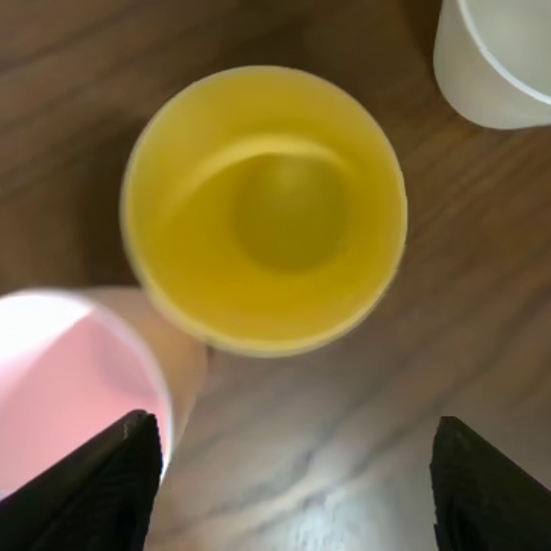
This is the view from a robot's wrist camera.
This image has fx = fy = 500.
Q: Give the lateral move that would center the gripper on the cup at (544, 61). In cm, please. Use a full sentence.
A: The side-to-side move that centers the gripper on the cup at (544, 61) is 10.2 cm right.
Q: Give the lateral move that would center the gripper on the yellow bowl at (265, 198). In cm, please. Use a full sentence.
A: The side-to-side move that centers the gripper on the yellow bowl at (265, 198) is 1.1 cm left.
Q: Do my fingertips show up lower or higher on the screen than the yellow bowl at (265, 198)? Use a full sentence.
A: The fingertips are lower in the photo.
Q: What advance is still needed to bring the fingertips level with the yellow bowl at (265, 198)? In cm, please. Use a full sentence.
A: For the fingertips to be even with the yellow bowl at (265, 198), the arm must advance 13.6 cm.
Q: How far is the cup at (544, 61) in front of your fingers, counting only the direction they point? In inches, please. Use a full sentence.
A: The remaining forward travel before the fingers are even with the cup at (544, 61) is 5.7 in.
